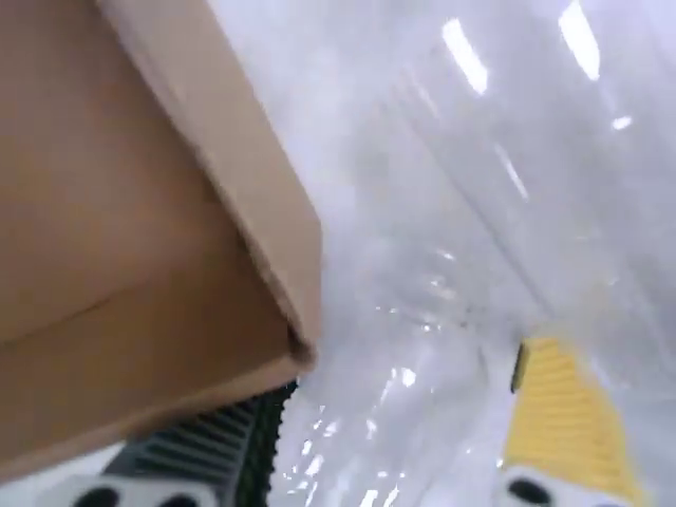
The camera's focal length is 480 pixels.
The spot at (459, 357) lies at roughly 14 cm from the camera.
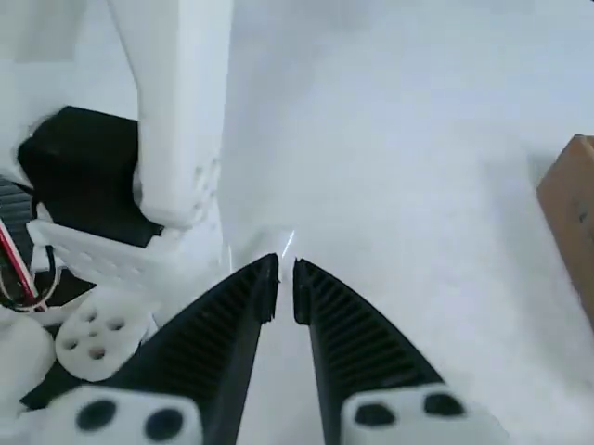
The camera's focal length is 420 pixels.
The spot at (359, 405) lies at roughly 8 cm from the camera.
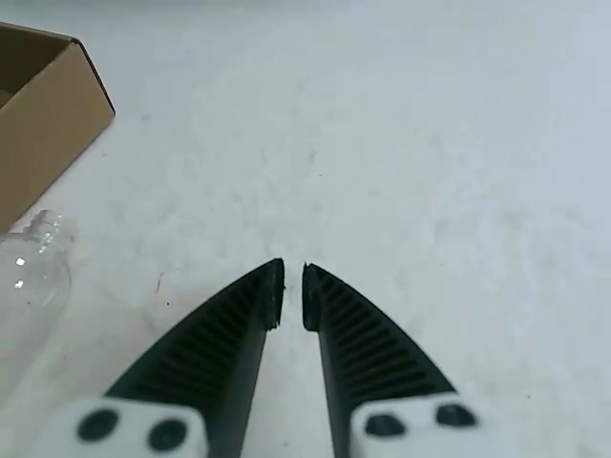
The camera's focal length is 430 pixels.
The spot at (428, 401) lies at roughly 8 cm from the camera.
